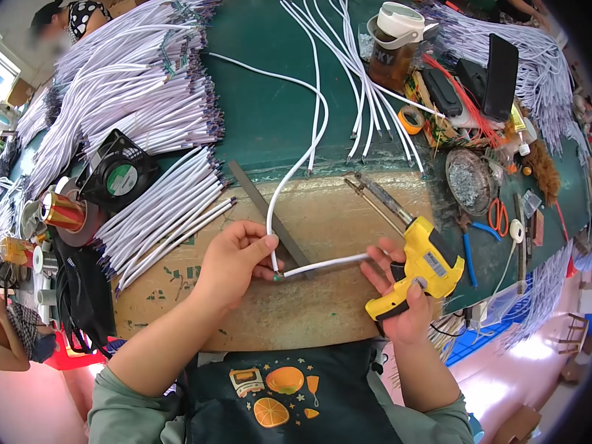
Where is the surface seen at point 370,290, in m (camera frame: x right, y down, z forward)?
(0.116, 0.103, 0.326)

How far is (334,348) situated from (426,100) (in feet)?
1.52

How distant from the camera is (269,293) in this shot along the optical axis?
0.32m

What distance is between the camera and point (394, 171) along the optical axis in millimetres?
362

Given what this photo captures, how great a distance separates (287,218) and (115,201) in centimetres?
30.5

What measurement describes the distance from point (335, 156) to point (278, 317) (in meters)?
0.27

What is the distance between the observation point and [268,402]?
0.20 meters

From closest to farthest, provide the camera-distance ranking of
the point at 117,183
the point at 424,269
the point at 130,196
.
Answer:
the point at 424,269
the point at 117,183
the point at 130,196

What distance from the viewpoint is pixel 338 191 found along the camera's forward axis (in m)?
0.35

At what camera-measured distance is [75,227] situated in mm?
276

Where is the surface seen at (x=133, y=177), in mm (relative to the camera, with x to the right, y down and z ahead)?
(-272, -77, 307)

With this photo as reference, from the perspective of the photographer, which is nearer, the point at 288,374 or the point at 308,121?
the point at 288,374

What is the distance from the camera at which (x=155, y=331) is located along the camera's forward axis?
218 millimetres

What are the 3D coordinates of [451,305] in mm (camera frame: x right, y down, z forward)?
(289, 149, 326)

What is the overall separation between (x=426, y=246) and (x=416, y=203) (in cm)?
16.9

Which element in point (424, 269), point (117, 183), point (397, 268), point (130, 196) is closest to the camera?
point (424, 269)

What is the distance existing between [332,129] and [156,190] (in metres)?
0.32

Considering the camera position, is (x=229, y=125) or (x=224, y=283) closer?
(x=224, y=283)

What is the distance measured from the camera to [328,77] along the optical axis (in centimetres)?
40.0

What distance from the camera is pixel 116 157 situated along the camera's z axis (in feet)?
0.93

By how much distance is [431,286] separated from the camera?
0.705 feet

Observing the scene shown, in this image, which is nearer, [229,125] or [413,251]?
[413,251]

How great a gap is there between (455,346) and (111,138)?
1.45m
